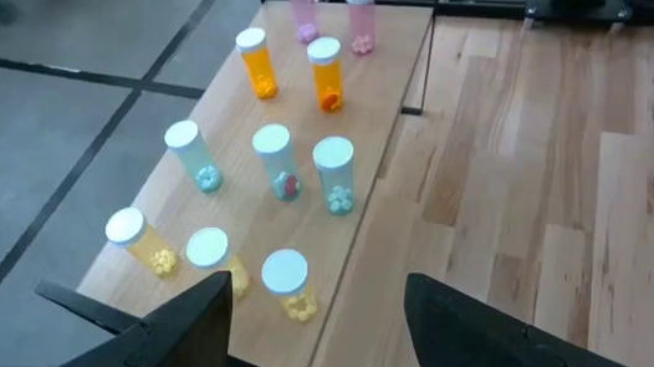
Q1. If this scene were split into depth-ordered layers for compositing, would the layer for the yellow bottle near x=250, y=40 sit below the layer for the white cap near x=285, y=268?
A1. yes

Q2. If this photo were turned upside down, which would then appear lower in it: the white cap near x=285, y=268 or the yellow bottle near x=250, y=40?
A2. the yellow bottle

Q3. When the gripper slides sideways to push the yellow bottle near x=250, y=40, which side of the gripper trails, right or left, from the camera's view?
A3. right

